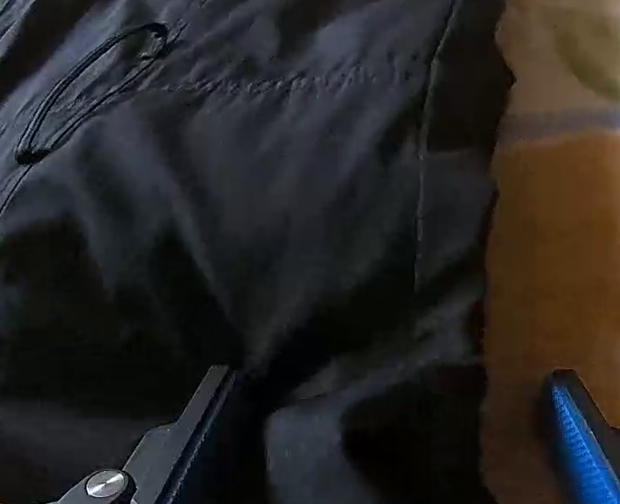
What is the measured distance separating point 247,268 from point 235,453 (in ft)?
0.130

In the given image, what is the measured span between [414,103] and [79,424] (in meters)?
0.109

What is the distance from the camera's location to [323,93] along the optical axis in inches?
5.76

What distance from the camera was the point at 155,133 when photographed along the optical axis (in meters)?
0.151

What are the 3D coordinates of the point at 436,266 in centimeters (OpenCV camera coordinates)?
(2.5, 0.3, 10.8)

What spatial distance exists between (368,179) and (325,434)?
57 millimetres

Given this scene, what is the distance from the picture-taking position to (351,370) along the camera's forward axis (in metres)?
0.105

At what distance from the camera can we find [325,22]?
0.594 ft

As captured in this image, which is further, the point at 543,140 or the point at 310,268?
the point at 543,140

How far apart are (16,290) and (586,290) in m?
0.146

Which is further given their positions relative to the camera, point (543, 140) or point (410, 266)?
point (543, 140)

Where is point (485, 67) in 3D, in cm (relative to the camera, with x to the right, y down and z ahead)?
(5.0, -5.4, 15.2)

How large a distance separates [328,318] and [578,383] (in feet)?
0.171

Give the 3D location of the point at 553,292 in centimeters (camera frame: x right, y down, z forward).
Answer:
(6.3, 1.1, 13.6)

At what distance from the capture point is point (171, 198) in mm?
133

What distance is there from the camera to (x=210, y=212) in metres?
0.129

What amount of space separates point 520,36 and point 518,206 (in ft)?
0.313

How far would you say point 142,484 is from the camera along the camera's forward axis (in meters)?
0.075

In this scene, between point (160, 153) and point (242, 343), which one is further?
point (160, 153)

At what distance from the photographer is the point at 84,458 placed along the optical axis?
0.107 m

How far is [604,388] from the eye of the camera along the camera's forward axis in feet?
0.378
